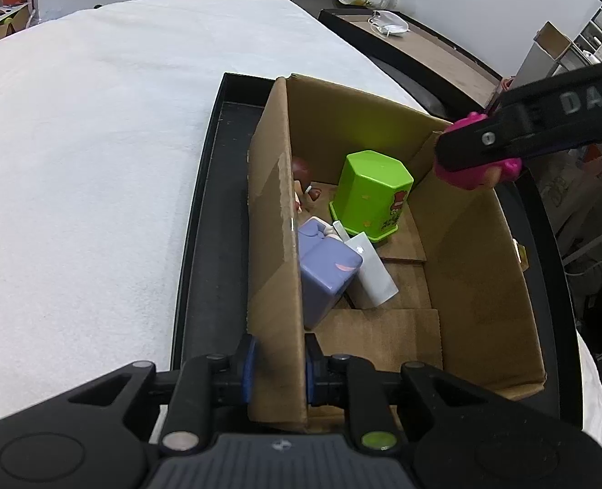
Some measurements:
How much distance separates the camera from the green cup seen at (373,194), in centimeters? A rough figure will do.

Roughly 23 cm.

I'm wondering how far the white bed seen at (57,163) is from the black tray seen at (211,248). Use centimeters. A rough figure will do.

Roughly 17 cm.

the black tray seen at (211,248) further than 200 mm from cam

Yes.

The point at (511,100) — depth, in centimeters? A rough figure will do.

Roughly 9 cm.

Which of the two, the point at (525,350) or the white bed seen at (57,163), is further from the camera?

The white bed seen at (57,163).

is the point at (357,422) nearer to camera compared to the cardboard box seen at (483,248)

Yes.

